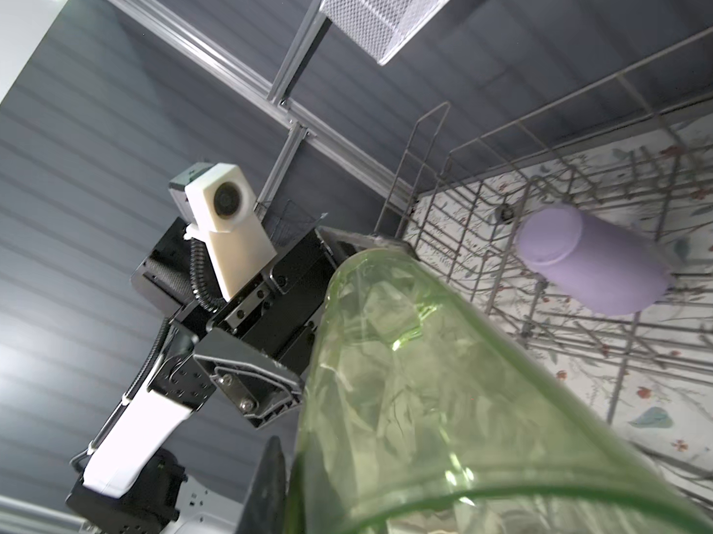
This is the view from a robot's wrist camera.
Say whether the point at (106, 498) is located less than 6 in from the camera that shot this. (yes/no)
No.

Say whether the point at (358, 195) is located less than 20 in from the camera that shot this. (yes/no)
No.

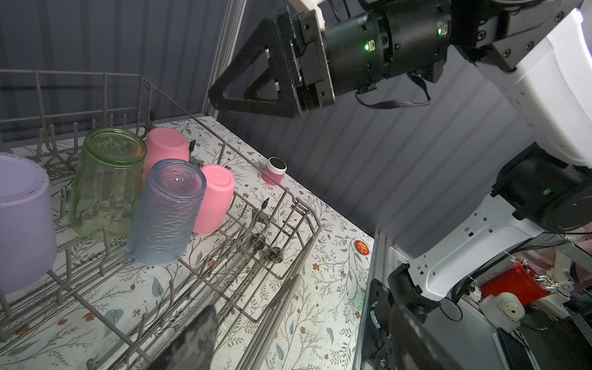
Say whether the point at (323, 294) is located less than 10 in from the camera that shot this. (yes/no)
No.

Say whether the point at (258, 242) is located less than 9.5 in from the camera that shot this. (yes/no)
No.

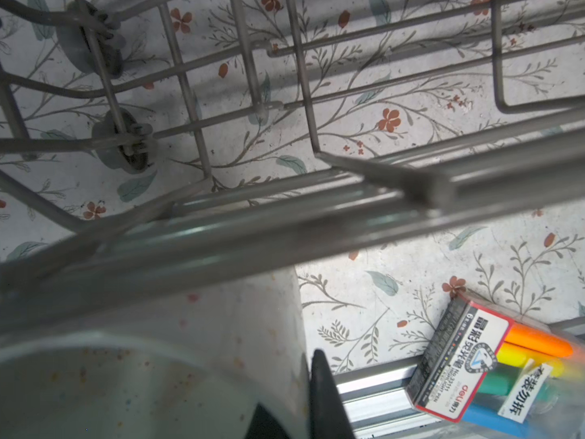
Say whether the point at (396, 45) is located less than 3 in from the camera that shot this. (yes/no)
No.

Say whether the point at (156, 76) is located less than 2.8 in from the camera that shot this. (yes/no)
No.

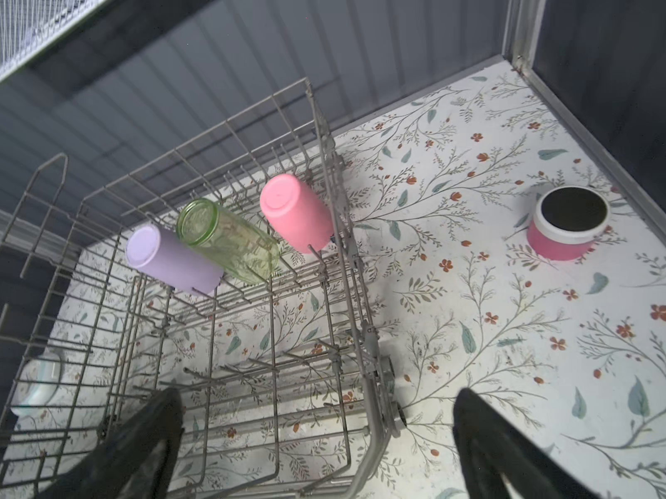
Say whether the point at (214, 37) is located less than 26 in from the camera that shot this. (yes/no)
Yes.

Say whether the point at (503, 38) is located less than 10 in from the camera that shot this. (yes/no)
No.

